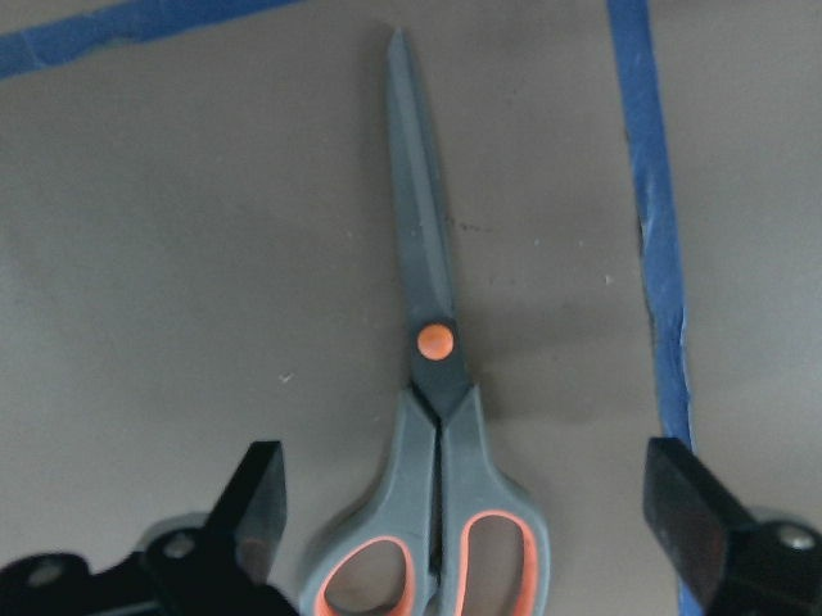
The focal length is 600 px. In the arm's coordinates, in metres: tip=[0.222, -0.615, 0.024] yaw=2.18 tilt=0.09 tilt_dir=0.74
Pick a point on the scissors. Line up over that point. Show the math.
Scissors: at (441, 426)
Going straight down, the gripper lands at: (461, 426)
Error right in the picture ~ -0.006 m
Error up in the picture ~ -0.002 m
Picture right, in the arm's axes = (cos(yaw), sin(yaw)) = (cos(2.18), sin(2.18)) = (-0.572, 0.820)
Picture up, in the arm's axes = (-sin(yaw), cos(yaw)) = (-0.820, -0.572)
Move = error right * picture right + error up * picture up = -0.006 * (-0.572, 0.820) + (-0.002) * (-0.820, -0.572) = (0.005, -0.004) m
Goal = tip + move = (0.222, -0.615) + (0.005, -0.004) = (0.227, -0.619) m
Length of the move = sqrt(0.005**2 + (-0.004)**2) = 0.006 m
Lined up to begin with (within 0.02 m)? 0.006 < 0.02, so yes
